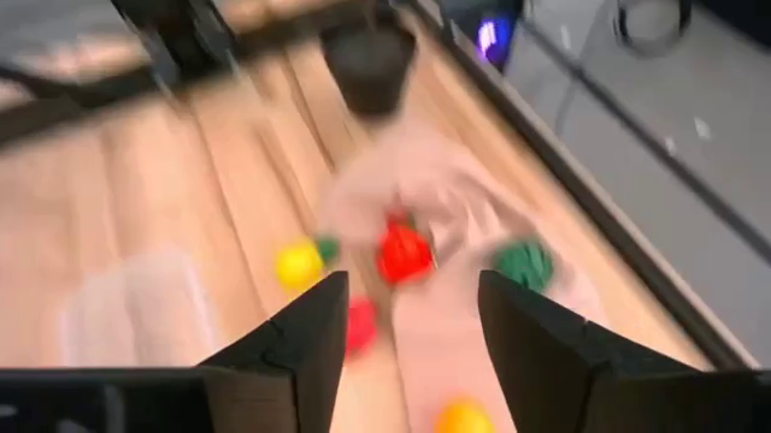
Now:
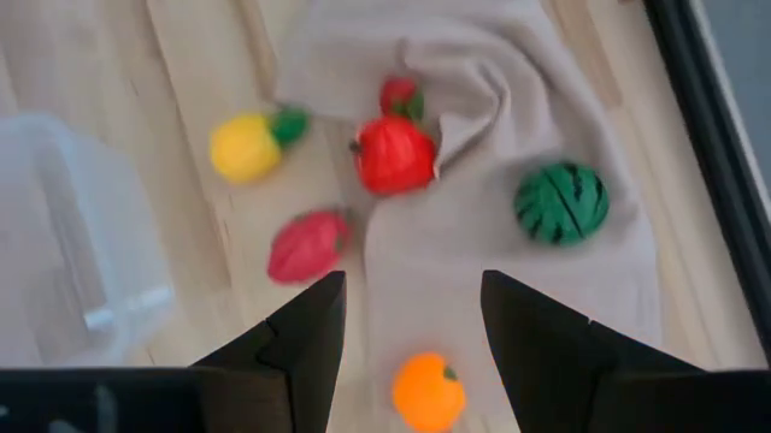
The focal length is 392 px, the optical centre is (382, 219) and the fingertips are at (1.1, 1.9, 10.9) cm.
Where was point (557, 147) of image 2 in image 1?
[509, 238]
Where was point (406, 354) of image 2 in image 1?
[440, 405]
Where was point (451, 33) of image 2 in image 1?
[426, 175]
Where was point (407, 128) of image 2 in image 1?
[409, 233]
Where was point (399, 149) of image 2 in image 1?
[407, 245]
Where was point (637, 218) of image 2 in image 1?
[576, 272]
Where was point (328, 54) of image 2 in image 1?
[350, 200]
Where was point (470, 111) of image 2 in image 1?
[447, 219]
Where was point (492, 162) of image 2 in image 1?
[469, 252]
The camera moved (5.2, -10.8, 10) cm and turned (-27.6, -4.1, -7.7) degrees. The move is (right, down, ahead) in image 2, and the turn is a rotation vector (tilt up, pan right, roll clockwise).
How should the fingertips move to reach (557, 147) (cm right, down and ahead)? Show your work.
Match in image 1: (509, 238)
Lens distortion: small
Without the rotation = (509, 238) rotated by (27.6, 4.1, 7.7) degrees = (564, 58)
Disparity in y = 58 - 147 = -89 px
Pixels from centre = 58 - 219 = -161 px
Depth = (focal length * move down - pixels from centre * move ahead) / disparity = (392 * (-10.8) - (-161) * 10) / (-89) = (-4233.6 - (-1610)) / (-89) = -2623.6 / (-89) = 29.5 cm
Right of the camera = (x - centre x) * depth / focal length = (557 - 382) * 29.5 / 392 = 13.2 cm
Down from the camera = (y - centre y) * depth / focal length = (147 - 219) * 29.5 / 392 = -5.4 cm
From the fingertips = (right, down, depth) - fingertips = (13.2, -5.4, 29.5) - (1.1, 1.9, 10.9) = (12.1, -7.3, 18.6) cm
Is that point where the fingertips would close? no
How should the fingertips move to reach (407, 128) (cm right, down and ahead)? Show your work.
Match in image 1: (409, 233)
Lens distortion: small
Without the rotation = (409, 233) rotated by (27.6, 4.1, 7.7) degrees = (454, 38)
Disparity in y = 38 - 128 = -90 px
Pixels from centre = 38 - 219 = -181 px
Depth = (focal length * move down - pixels from centre * move ahead) / disparity = (392 * (-10.8) - (-181) * 10) / (-90) = (-4233.6 - (-1810)) / (-90) = -2423.6 / (-90) = 26.9 cm
Right of the camera = (x - centre x) * depth / focal length = (407 - 382) * 26.9 / 392 = 1.7 cm
Down from the camera = (y - centre y) * depth / focal length = (128 - 219) * 26.9 / 392 = -6.2 cm
From the fingertips = (right, down, depth) - fingertips = (1.7, -6.2, 26.9) - (1.1, 1.9, 10.9) = (0.6, -8.1, 16.0) cm
Is that point where the fingertips would close? no
